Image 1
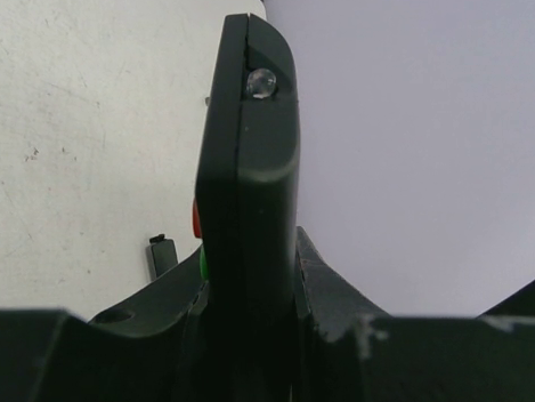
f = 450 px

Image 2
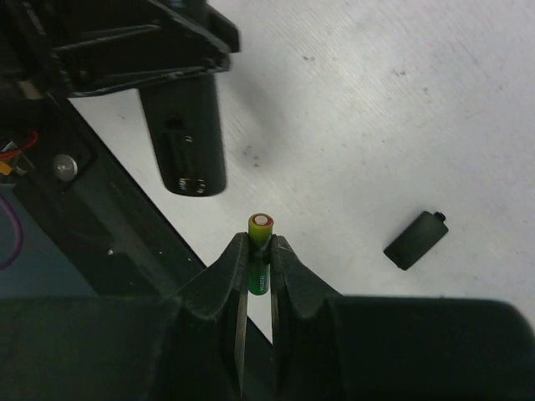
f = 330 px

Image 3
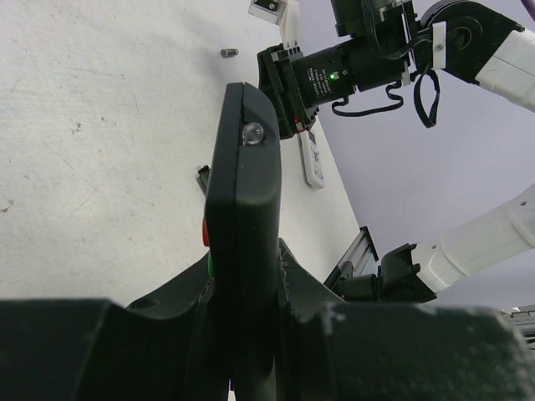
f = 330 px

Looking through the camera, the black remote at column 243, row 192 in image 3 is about 6.4 cm away.
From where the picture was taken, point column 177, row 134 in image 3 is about 33.6 cm away.
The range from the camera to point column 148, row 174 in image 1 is 38.1 cm.
